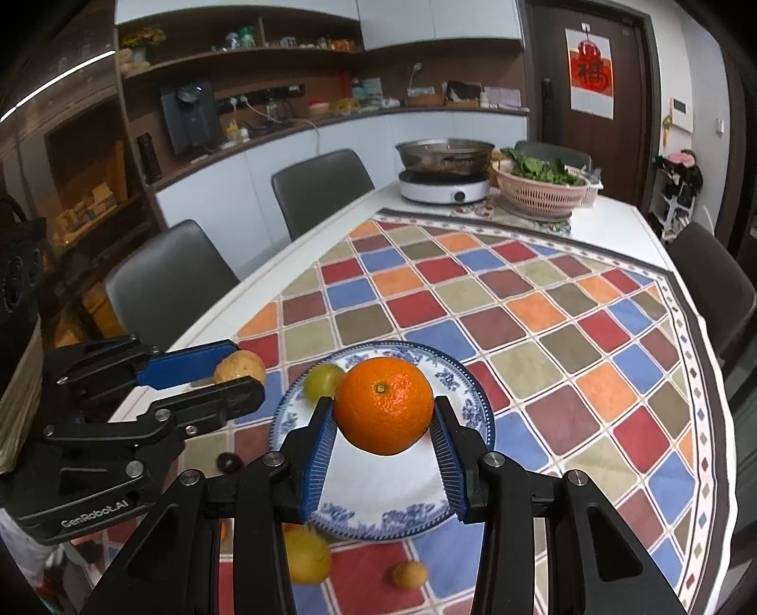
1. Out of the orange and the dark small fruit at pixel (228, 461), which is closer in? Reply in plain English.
The orange is the nearer one.
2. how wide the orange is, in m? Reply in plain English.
I'd say 0.038 m.
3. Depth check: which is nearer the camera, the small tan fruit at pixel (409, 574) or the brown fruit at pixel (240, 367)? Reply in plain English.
Going with the brown fruit.
